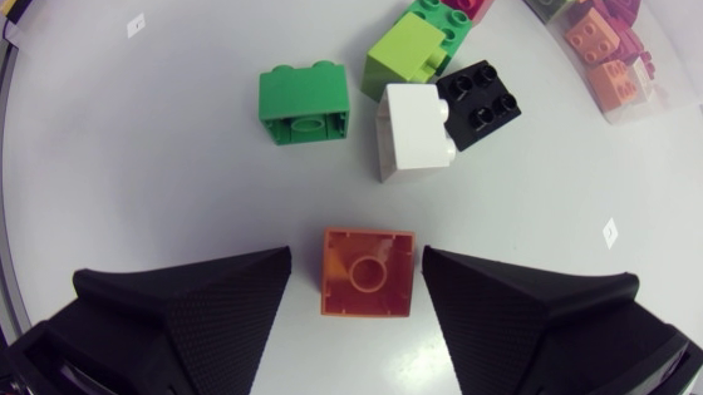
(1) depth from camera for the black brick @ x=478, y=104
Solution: 11.2 centimetres.
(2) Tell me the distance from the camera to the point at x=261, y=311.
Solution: 8.8 centimetres.
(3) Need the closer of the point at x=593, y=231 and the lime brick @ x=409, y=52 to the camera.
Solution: The lime brick @ x=409, y=52.
